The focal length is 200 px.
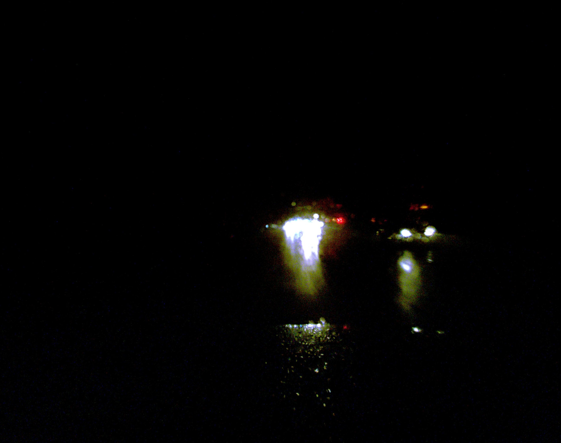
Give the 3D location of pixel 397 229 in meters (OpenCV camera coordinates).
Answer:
(7.38, 0.38, 12.57)

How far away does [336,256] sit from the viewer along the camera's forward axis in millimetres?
9053

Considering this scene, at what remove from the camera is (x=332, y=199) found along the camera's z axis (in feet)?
186

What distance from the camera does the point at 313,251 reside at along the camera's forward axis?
34.7 ft

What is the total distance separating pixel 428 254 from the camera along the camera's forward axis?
8.90 meters

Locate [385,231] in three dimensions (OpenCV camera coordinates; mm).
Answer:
(6739, 509, 12772)

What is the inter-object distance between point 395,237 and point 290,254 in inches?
291

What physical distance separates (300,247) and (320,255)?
11.1 ft

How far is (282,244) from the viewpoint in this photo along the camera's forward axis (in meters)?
13.8

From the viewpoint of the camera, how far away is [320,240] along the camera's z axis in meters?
16.7

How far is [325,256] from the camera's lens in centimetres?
917

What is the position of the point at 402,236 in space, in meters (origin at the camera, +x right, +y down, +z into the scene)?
(7.58, 0.79, 12.37)

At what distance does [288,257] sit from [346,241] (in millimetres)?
7729

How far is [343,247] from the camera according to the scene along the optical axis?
38.5ft

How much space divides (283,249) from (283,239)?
21.4 feet

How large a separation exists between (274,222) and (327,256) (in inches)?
2726

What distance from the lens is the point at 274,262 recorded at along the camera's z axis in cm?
846
